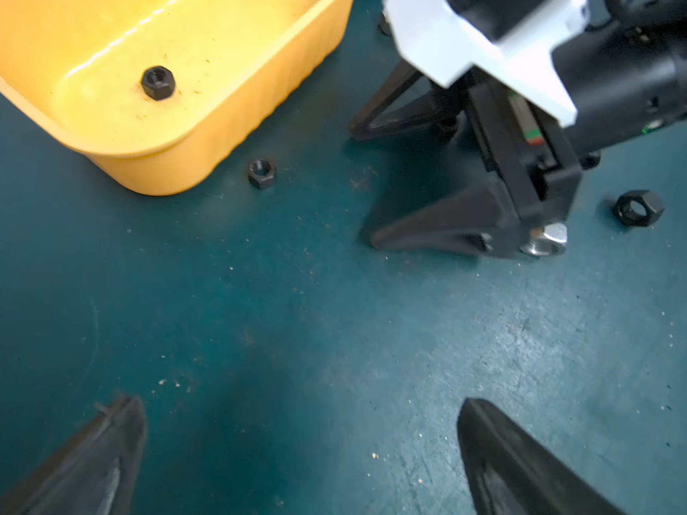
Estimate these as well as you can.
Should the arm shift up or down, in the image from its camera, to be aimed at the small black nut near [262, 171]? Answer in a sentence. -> Aiming the end effector at the small black nut near [262, 171] requires, in the camera image, a move up.
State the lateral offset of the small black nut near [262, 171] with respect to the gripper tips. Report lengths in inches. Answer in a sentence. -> The left/right gap between the gripper fingers and the small black nut near [262, 171] measures 1.1 inches to the left.
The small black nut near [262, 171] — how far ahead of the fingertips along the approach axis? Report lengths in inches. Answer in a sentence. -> Moving straight along its axis, the tool tip reaches the level of the small black nut near [262, 171] after 6.2 inches.
